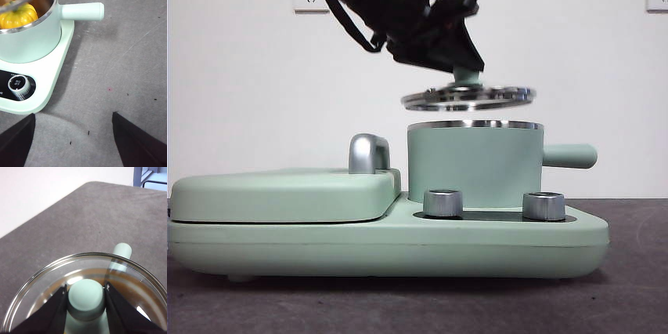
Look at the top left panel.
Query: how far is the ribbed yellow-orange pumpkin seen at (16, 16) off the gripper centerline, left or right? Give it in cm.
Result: 10.6 to the left
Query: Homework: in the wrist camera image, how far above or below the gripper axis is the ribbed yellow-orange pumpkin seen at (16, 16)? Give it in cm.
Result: 6.8 up
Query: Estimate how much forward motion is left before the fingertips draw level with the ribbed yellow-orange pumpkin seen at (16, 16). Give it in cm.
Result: 23.2
